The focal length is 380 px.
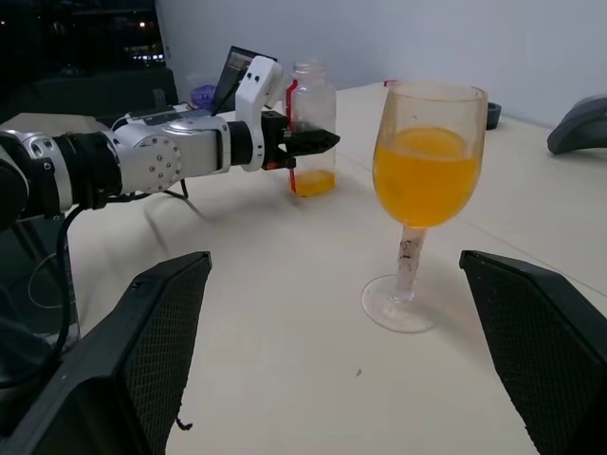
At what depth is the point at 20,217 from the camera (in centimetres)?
28.8

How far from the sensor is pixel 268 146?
0.40m

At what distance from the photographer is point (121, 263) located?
0.36 m

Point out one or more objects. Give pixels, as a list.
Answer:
- small clear squarish plastic bottle (316, 100)
- wine glass (423, 190)

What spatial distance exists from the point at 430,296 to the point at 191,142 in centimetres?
25.9

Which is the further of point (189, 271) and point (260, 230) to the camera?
point (260, 230)

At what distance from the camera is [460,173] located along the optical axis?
21.6cm

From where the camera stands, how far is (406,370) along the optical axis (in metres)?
0.26

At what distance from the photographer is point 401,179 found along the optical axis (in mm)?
224

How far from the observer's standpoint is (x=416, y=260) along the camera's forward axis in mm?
274

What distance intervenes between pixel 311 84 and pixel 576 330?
1.265 ft

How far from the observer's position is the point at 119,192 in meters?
0.33

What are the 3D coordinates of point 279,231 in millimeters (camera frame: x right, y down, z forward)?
(-22, 5, 401)

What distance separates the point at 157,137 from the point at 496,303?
12.52 inches

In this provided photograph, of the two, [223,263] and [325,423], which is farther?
[223,263]

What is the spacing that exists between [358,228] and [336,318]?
132 mm

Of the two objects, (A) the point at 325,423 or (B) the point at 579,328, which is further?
(A) the point at 325,423

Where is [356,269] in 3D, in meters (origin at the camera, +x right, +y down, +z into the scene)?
(0.052, 0.040, 0.347)
